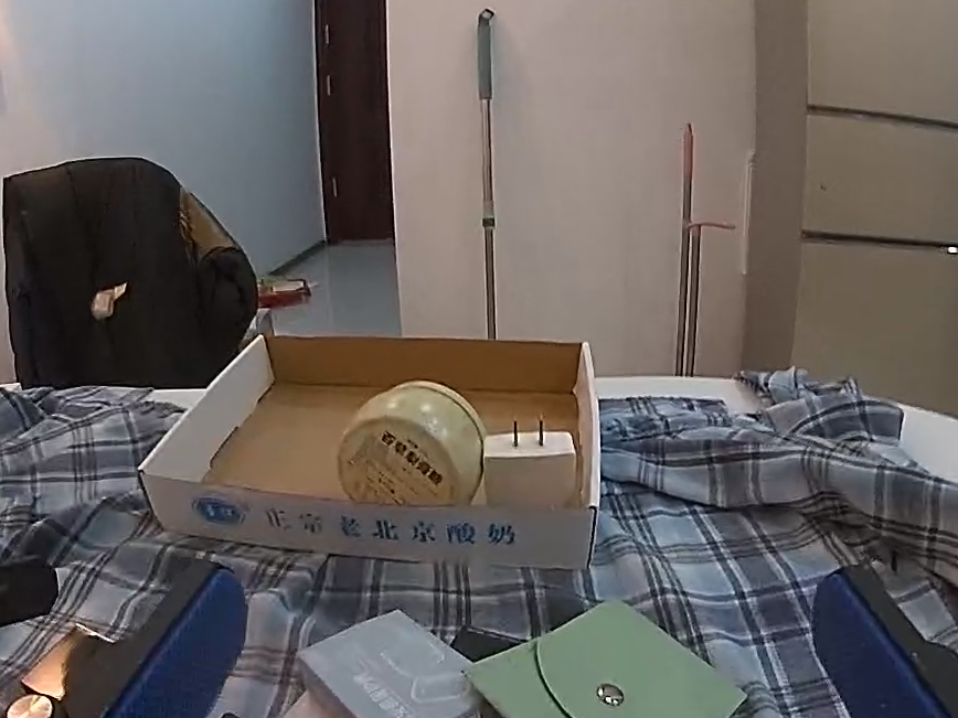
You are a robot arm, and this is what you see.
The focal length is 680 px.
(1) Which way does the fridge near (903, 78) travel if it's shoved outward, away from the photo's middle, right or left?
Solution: right
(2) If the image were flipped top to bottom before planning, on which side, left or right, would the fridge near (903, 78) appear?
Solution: right
